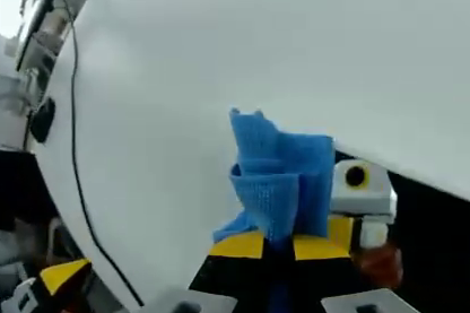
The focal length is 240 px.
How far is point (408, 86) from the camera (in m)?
0.127
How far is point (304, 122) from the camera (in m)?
0.146
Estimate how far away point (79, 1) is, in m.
0.568
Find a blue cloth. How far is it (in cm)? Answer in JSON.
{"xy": [280, 176], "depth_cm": 9.7}
